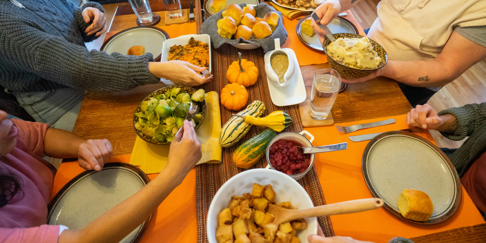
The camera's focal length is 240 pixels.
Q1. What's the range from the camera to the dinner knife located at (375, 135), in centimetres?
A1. 70.1

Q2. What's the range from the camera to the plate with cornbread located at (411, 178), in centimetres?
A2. 62.5

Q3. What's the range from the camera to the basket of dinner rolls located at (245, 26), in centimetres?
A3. 89.6

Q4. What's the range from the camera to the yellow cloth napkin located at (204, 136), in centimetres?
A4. 72.1

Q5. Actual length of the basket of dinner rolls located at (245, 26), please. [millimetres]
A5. 311

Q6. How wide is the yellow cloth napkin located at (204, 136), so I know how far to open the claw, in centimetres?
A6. 27.5

